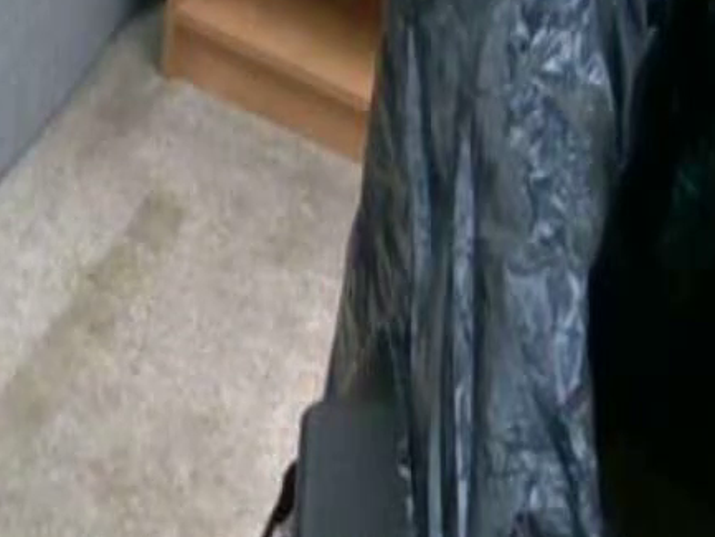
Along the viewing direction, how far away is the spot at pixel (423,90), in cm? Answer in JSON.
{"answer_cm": 11.9}
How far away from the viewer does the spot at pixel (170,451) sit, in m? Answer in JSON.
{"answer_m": 0.607}
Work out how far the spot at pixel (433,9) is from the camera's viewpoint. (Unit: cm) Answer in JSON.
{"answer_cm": 12.1}
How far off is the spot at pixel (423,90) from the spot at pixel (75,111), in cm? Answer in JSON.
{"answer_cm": 83.8}
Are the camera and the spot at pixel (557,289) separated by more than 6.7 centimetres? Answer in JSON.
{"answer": true}
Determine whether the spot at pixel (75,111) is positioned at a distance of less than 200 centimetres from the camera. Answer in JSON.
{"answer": true}
